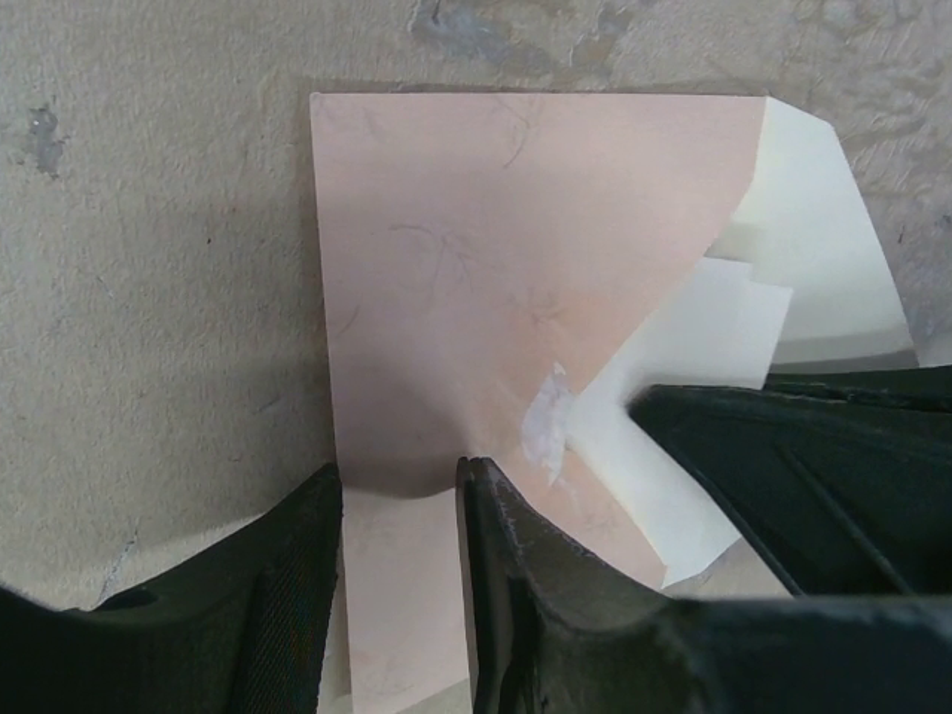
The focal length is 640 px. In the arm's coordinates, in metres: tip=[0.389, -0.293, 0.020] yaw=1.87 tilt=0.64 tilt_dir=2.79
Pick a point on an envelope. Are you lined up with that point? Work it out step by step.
Envelope: pixel (527, 211)
Spot straight below the gripper: (397, 454)
Gap right in the image: about 0.031 m
Gap up in the image: about 0.056 m
Image right, in the arm's axes = (cos(yaw), sin(yaw)) = (cos(1.87), sin(1.87)) = (-0.295, 0.956)
Image up, in the arm's axes = (-sin(yaw), cos(yaw)) = (-0.956, -0.295)
Move = gap right * image right + gap up * image up = 0.031 * (-0.295, 0.956) + 0.056 * (-0.956, -0.295) = (-0.063, 0.013) m
Goal = tip + move = (0.389, -0.293) + (-0.063, 0.013) = (0.326, -0.280) m
Distance to move = sqrt((-0.063)^2 + 0.013^2) = 0.064 m
Lined up (within 0.02 m)? 0.064 >= 0.02, so no
